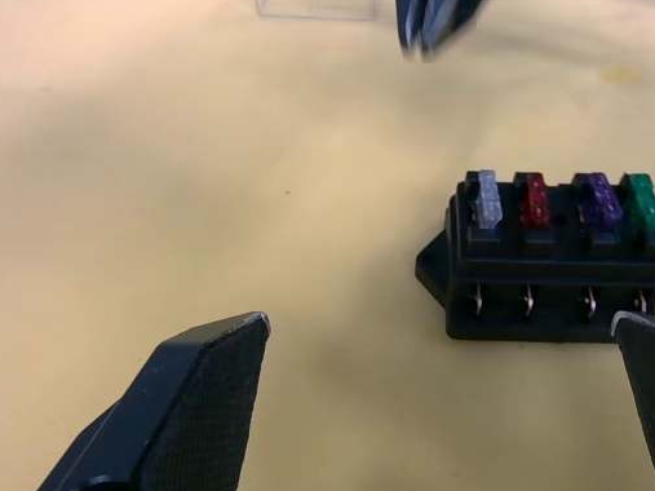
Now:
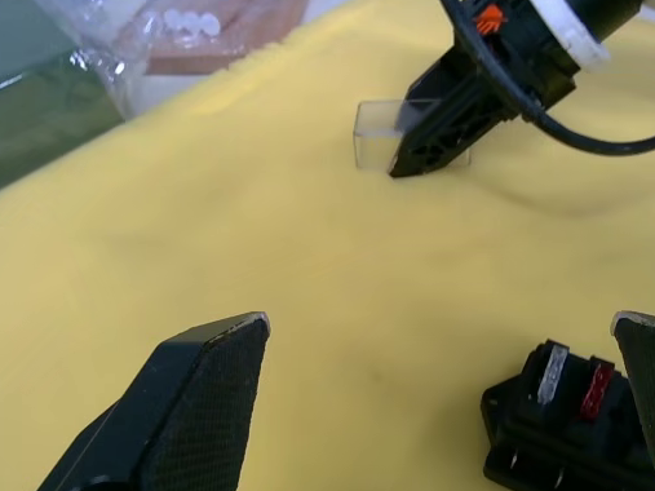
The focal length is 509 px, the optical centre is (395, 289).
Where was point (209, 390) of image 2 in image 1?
on the gripper
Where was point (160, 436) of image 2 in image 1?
on the gripper
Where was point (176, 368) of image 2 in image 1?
on the gripper
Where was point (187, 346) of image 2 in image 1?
on the gripper
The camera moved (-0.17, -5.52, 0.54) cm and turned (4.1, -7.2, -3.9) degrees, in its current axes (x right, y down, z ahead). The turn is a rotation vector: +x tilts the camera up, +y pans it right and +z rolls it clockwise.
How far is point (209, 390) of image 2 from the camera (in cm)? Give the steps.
Match in image 1: it moves with the camera, so can't triangulate
Depth by eye ≈ 7.2 cm
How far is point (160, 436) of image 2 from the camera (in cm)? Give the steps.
Match in image 1: it moves with the camera, so can't triangulate
Depth by eye ≈ 5.9 cm
